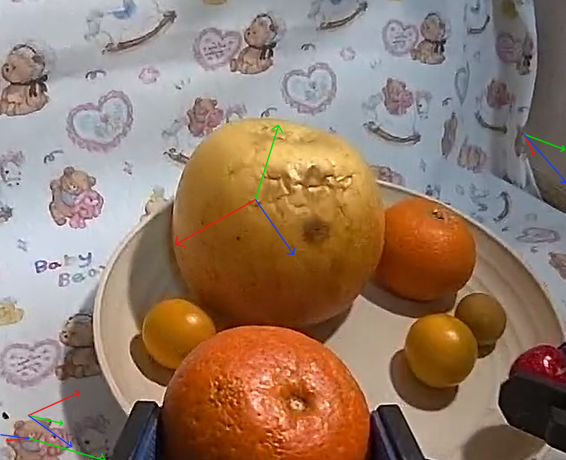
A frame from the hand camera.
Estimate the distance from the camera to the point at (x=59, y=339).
8.2 inches.
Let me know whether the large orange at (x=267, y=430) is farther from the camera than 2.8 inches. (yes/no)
Yes.
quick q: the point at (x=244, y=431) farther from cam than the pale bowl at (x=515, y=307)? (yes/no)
No.
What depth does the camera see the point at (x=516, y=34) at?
14.4 inches.
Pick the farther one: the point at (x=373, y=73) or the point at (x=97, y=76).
The point at (x=373, y=73).
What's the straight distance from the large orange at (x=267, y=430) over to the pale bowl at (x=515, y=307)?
6.8 inches.
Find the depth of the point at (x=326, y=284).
7.3 inches.
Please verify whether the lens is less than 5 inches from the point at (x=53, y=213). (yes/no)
No.
